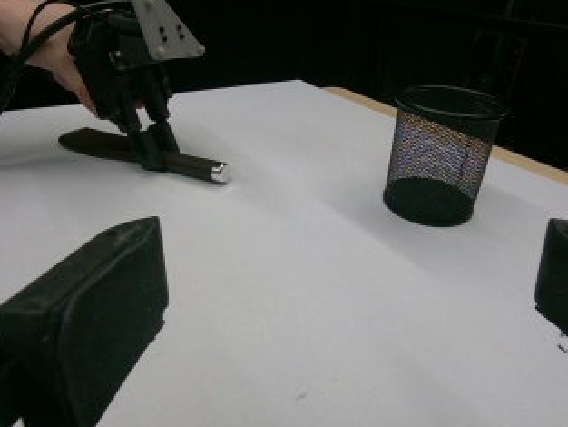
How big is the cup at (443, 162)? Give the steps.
Physical span: about 12.5 cm
Edges: (434, 224), (455, 87)
Apparent span = sqrt((455 - 434)^2 + (224 - 87)^2) = 139 px
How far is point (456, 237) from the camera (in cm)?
32.6
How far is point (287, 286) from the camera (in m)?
0.263
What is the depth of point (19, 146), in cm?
43.3
